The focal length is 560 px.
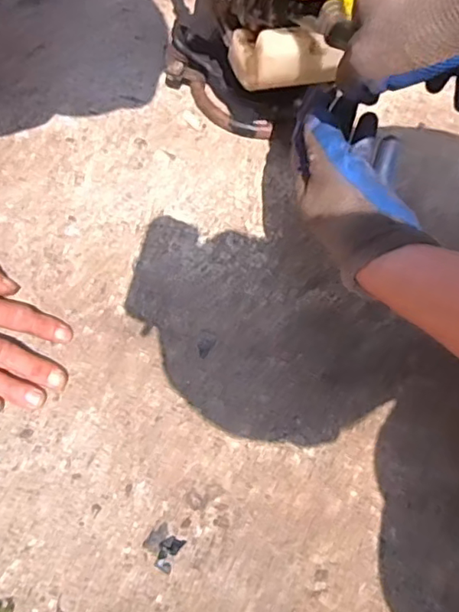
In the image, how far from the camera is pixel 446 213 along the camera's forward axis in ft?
1.909

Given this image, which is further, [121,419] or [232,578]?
[121,419]

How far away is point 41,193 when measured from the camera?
0.552m

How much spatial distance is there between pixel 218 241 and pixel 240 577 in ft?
0.993

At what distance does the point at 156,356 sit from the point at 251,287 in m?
0.113

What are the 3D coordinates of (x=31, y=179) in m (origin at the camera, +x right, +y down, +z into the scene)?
(-0.196, -0.124, 0.559)

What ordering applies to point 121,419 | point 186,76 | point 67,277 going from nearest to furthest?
1. point 121,419
2. point 67,277
3. point 186,76

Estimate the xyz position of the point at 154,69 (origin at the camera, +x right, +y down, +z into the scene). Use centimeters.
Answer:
(-8.2, -25.7, 63.3)

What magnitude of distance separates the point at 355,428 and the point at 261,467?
8.9cm

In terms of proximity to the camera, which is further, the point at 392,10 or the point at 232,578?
the point at 232,578

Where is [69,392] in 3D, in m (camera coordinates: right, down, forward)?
(-0.137, 0.074, 0.471)

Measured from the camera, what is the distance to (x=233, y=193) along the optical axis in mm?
575

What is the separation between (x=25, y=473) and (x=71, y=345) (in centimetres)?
11.5

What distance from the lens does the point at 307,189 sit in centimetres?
39.9

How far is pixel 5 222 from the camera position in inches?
21.11

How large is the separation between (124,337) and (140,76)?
0.306 m

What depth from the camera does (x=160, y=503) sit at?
43.6 centimetres

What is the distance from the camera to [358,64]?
1.075 ft

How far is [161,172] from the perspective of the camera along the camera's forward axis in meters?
0.578

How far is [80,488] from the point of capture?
0.437m

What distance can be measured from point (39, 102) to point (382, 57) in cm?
40.9

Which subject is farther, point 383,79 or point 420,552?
point 420,552

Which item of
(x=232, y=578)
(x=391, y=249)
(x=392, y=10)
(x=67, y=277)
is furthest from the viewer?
(x=67, y=277)
